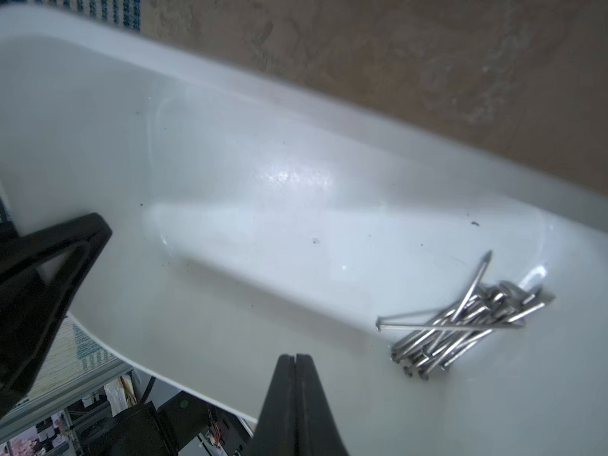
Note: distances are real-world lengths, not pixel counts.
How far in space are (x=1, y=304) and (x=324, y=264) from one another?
15.6 centimetres

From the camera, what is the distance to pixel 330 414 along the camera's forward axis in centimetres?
6.8

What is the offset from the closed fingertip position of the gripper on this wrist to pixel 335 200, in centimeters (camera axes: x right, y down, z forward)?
(2.0, -6.4, 4.5)

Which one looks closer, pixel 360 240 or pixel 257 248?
pixel 360 240

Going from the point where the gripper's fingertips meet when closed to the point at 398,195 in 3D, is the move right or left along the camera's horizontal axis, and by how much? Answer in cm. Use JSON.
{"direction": "right", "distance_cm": 5.0}

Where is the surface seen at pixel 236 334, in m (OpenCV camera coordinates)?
(-0.046, 0.067, 0.172)

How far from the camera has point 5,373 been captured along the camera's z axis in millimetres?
107

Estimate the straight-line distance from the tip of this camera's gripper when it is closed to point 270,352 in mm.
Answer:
81

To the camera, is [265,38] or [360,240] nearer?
[360,240]

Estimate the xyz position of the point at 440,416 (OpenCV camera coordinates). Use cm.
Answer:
(8.0, 10.4, 15.5)

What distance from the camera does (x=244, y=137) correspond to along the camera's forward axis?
0.137 meters

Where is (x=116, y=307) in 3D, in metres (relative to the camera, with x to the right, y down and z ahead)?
(-0.118, 0.047, 0.157)

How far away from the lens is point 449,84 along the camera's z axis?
0.479 feet

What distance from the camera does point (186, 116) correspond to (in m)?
0.137

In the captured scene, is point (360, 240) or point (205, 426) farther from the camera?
point (205, 426)

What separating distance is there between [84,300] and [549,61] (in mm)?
264

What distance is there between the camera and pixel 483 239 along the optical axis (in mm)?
128

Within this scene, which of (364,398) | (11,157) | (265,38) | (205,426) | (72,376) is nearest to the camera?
(11,157)

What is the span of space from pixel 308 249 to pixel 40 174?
0.132 metres

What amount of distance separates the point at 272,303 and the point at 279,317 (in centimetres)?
1.0

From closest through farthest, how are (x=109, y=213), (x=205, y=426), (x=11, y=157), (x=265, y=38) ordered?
1. (x=11, y=157)
2. (x=109, y=213)
3. (x=265, y=38)
4. (x=205, y=426)

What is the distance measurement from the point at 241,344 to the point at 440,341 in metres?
0.127

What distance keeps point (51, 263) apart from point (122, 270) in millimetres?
43

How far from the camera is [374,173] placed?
0.129m

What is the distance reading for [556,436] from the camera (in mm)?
108

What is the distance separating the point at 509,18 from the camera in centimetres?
12.7

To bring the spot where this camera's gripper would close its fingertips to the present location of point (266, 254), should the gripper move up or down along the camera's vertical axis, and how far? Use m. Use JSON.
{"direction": "up", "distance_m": 0.034}
